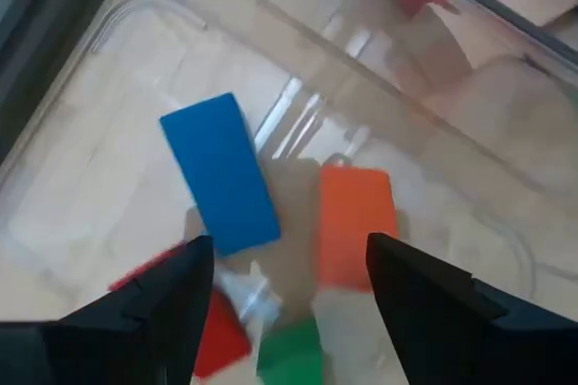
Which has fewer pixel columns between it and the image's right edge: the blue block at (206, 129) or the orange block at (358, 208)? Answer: The orange block
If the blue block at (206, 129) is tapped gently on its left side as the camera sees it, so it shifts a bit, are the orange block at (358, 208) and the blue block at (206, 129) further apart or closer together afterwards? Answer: Closer together
